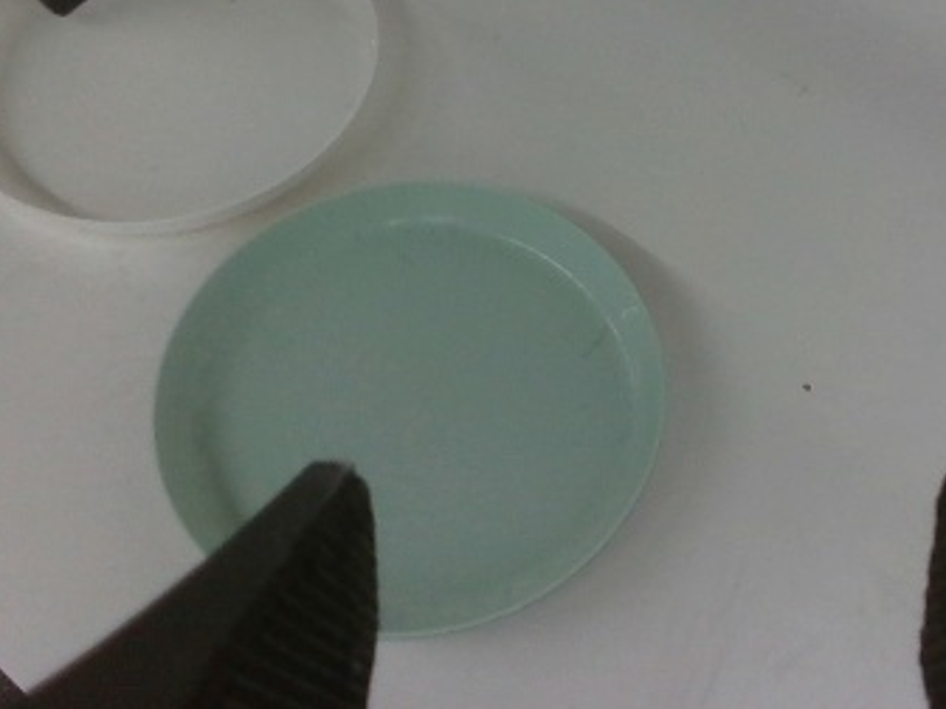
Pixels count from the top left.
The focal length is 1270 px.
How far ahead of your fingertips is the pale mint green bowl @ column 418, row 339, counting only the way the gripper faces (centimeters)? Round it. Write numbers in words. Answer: Thirty-five centimetres
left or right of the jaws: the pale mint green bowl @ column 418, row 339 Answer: Left
